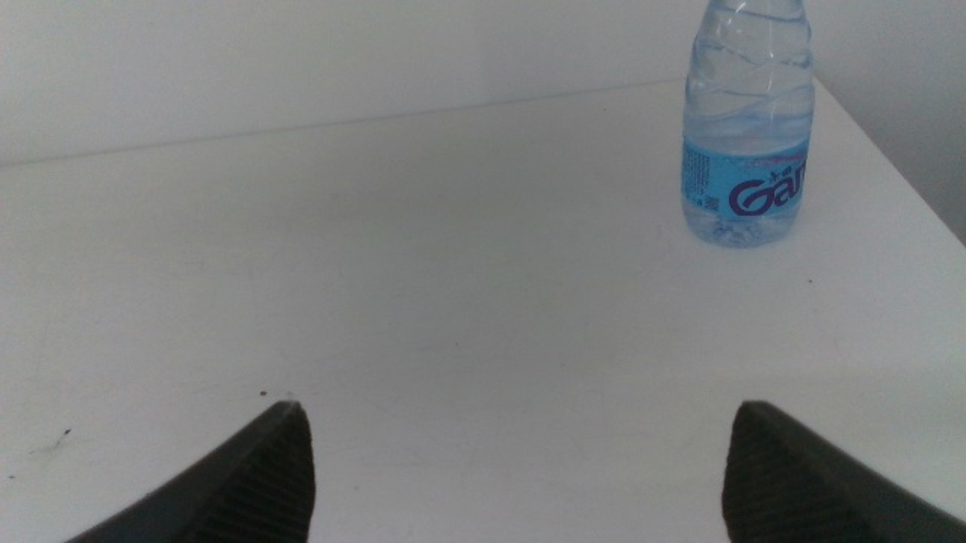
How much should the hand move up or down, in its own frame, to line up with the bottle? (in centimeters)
3.7 cm up
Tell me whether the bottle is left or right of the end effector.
Right
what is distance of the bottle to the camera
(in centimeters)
33.7 cm
